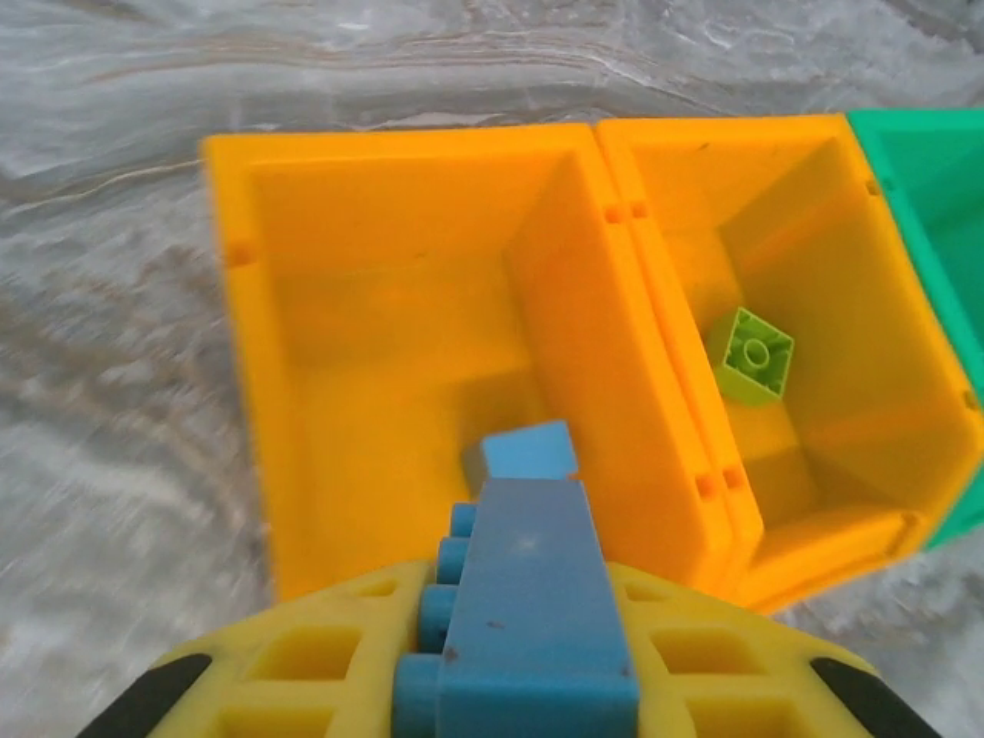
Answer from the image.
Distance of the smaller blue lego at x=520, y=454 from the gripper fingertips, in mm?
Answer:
113 mm
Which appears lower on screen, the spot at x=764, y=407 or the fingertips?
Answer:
the fingertips
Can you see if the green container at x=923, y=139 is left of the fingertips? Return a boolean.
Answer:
false
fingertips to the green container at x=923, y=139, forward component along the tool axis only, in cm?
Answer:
21.7 cm
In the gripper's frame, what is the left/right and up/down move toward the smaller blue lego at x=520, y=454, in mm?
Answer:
right: 5 mm, down: 43 mm
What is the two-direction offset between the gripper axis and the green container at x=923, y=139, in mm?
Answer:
right: 185 mm, up: 50 mm
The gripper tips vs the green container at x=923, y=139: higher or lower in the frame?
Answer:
lower
